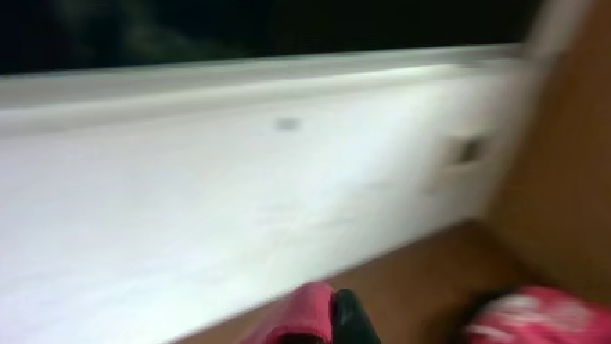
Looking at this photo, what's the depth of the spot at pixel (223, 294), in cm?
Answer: 64.7 cm
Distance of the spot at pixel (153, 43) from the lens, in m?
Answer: 0.430 m
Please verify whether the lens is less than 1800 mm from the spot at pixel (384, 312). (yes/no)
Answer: yes
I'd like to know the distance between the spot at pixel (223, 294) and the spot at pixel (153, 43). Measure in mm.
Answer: 366 mm
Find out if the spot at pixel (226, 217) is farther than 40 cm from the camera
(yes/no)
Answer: yes
